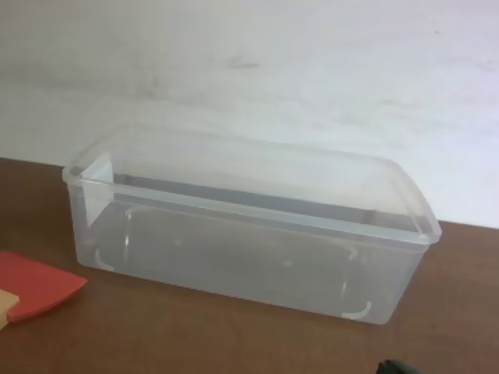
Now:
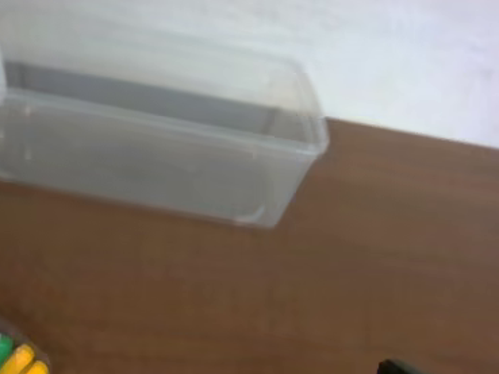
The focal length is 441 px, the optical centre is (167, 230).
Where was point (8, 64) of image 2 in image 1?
[116, 173]
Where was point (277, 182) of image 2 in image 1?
[387, 274]
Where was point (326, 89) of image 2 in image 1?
[424, 190]
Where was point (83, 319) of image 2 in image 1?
out of view
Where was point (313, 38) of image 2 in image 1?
[405, 141]
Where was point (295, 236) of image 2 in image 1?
[410, 336]
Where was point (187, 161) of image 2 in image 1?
[289, 252]
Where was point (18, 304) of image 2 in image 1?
out of view
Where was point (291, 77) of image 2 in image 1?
[388, 175]
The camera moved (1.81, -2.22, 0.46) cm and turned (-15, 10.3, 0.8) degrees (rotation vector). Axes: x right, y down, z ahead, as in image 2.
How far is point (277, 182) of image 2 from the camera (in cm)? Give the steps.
Match in image 1: (387, 274)
Lens distortion: small
Without the rotation = (387, 274) rotated by (15, -10.3, -0.8) degrees = (296, 156)
Disparity in y = 156 - 182 = -26 px
Pixels from centre = 156 - 230 = -74 px
Depth = (focal length * move down - pixels from centre * move ahead) / disparity = (441 * (-2.22) - (-74) * 0.46) / (-26) = (-979.02 - (-34.04)) / (-26) = -944.98 / (-26) = 36.3 cm
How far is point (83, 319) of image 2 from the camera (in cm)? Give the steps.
Match in image 1: out of view, so can't triangulate
Estimated depth: about 31.3 cm
